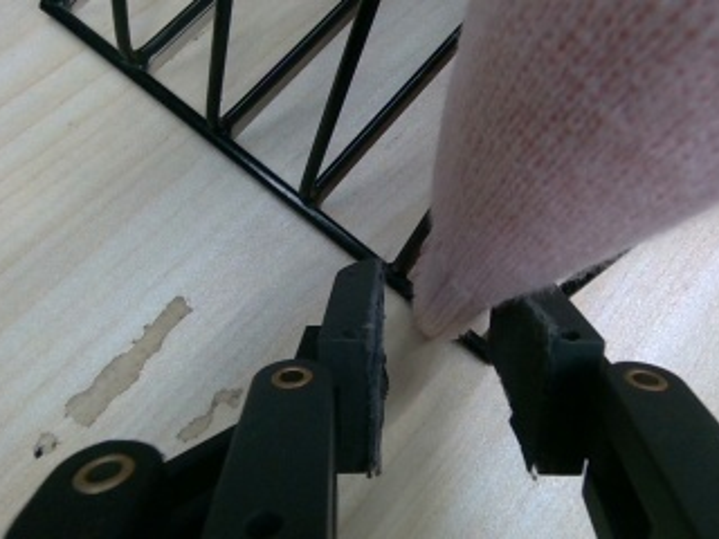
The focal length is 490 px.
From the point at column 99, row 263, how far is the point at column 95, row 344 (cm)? roughly 2.1 cm
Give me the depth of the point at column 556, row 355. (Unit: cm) roughly 7.1 cm
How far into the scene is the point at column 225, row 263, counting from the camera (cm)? roughly 13.5 cm
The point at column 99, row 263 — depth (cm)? roughly 13.5 cm
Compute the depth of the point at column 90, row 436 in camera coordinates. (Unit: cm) roughly 12.6 cm
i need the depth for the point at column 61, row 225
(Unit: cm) roughly 13.7 cm
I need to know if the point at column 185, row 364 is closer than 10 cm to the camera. no
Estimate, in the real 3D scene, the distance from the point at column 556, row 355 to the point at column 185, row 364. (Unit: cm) roughly 9.5 cm
